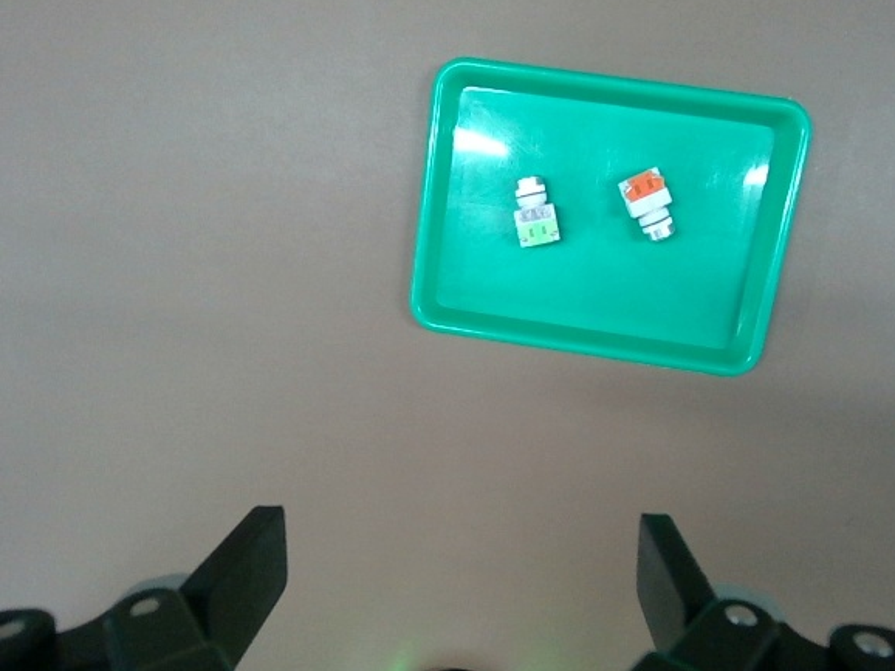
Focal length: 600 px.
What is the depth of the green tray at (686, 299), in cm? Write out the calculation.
Real span ≈ 33.5 cm
Edges: (423, 194), (786, 241)
Span in pixels = √((786 − 423)² + (241 − 194)²) = 366 px
Depth = focal length × real span ÷ span in pixels = 600 × 33.5 ÷ 366 = 54.9 cm
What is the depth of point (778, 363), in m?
0.588
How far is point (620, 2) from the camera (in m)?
0.536
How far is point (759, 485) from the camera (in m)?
0.614
